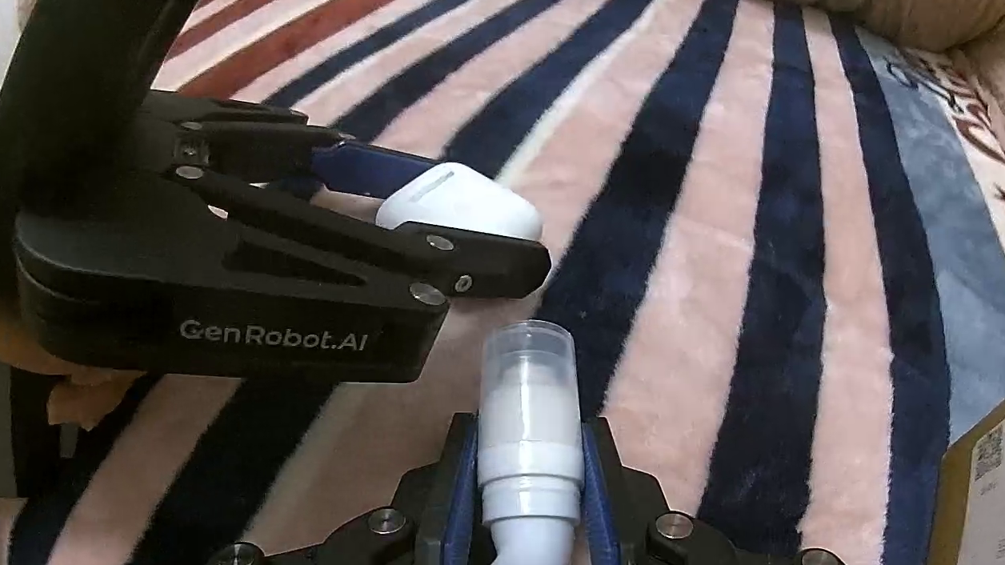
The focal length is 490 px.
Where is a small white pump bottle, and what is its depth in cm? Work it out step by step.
Pixel: (527, 465)
Endpoints: (476, 454), (583, 450)
Span in pixels = √((583 - 476)² + (454 - 450)²) = 107 px
Actual span ≈ 2.5 cm
Distance = focal length × actual span / span in pixels = 490 × 2.5 / 107 = 11.4 cm
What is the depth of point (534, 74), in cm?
25.6
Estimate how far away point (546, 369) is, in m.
0.12
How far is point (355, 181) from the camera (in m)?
0.17
